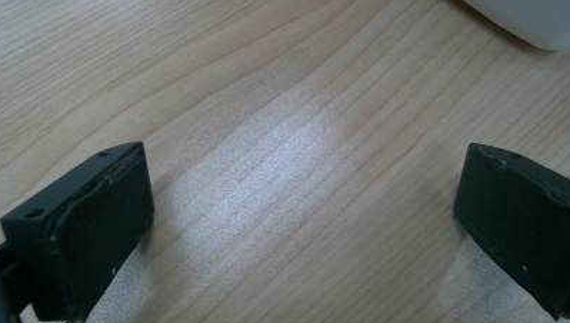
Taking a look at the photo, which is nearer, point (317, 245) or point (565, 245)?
point (565, 245)

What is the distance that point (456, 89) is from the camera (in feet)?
0.378

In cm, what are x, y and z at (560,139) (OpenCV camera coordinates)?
(9.6, -0.8, 10.8)

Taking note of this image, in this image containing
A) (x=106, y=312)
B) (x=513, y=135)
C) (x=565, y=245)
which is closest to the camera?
(x=565, y=245)

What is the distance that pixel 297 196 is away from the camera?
0.325 ft

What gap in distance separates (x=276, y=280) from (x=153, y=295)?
3.5cm

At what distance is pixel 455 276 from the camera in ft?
0.297

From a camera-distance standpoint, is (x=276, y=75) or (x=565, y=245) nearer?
(x=565, y=245)

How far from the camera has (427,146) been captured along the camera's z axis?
0.106 m

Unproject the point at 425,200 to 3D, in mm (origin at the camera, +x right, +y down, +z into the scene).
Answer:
(45, 13, 99)

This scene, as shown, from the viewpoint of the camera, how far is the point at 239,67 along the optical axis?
11.8 centimetres

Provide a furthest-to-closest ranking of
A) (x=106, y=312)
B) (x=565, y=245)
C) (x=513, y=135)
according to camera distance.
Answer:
(x=513, y=135) > (x=106, y=312) > (x=565, y=245)

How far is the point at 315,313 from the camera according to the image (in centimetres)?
8.6

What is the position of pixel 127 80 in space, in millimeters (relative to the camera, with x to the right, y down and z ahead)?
(-59, -30, 115)

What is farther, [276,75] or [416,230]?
[276,75]

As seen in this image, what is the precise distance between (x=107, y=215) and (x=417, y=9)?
13.7 centimetres

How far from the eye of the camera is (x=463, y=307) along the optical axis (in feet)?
0.286

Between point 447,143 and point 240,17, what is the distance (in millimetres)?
94

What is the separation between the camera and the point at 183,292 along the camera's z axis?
0.289ft

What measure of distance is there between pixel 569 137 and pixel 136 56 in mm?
161

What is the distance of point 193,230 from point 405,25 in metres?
0.114

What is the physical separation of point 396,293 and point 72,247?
8.1 centimetres

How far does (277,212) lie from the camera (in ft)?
0.319
